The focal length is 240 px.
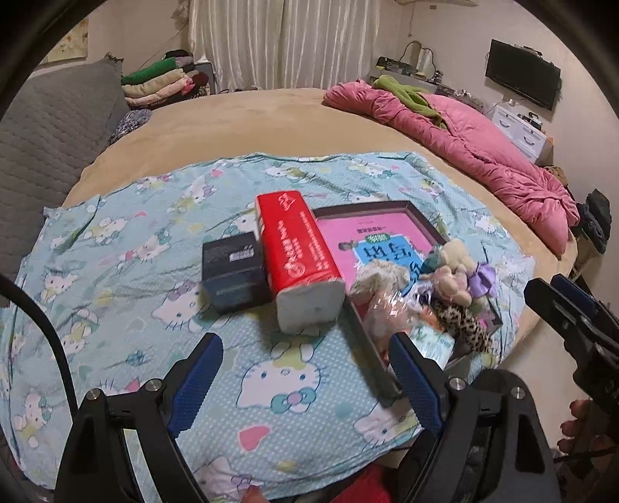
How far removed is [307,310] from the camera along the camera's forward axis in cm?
25.8

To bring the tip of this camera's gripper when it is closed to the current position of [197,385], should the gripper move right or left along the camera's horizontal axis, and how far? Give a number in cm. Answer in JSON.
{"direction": "left", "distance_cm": 4.4}

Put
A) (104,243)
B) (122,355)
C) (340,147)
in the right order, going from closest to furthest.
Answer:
(122,355), (104,243), (340,147)

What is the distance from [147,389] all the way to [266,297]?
0.242 m

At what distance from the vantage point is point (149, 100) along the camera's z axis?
107.7cm

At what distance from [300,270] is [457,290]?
19.0 cm

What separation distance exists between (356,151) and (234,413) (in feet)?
2.312

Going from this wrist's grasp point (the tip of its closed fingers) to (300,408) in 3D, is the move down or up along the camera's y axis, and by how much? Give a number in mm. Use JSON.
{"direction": "down", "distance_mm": 113}

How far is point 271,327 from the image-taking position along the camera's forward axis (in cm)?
29.1

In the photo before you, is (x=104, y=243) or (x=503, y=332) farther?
(x=104, y=243)

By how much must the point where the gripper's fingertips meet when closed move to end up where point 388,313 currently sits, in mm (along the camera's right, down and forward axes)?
(87, 11, 111)

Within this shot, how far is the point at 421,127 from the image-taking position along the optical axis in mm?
736

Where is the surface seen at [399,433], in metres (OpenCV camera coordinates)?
(0.110, 0.195, 0.220)

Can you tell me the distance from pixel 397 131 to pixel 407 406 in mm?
1005

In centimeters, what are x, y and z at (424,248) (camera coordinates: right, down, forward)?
(21.2, -4.0, 39.1)

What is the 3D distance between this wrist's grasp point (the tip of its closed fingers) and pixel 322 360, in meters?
0.158

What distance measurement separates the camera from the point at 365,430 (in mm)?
215

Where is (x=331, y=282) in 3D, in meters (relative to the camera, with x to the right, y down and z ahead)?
(0.024, 0.012, 0.236)

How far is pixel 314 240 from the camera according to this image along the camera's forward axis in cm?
26.8

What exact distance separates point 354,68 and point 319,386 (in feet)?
11.171

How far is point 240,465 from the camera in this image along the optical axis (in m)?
0.177

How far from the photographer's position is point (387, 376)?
8.82 inches

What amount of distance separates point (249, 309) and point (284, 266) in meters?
0.101

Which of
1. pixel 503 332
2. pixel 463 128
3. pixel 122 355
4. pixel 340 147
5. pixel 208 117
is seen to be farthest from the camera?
pixel 208 117

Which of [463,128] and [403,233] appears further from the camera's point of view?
[463,128]

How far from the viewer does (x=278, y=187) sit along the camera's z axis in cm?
48.6

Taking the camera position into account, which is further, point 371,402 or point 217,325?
point 217,325
